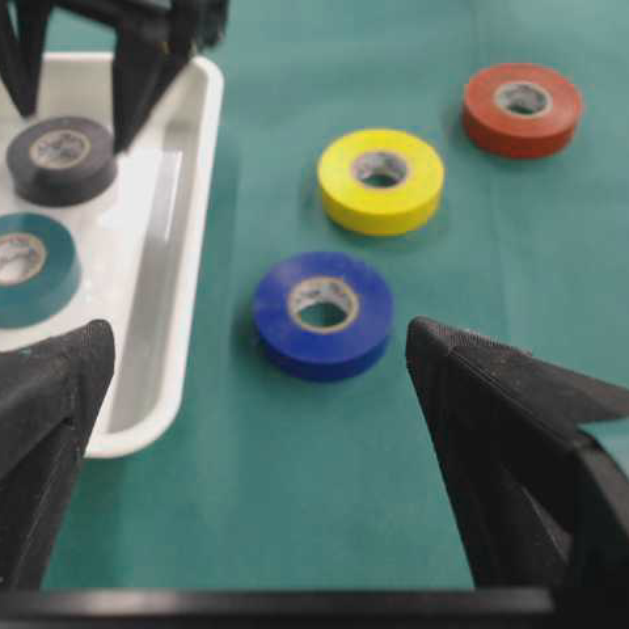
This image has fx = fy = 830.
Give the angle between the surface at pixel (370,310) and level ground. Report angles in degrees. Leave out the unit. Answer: 2
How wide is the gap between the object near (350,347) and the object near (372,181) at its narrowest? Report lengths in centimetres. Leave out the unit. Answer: 3.4
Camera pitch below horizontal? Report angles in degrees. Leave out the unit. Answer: 53
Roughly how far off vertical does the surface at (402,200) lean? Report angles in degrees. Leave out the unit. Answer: 88
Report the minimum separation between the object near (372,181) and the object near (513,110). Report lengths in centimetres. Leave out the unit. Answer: 4.1
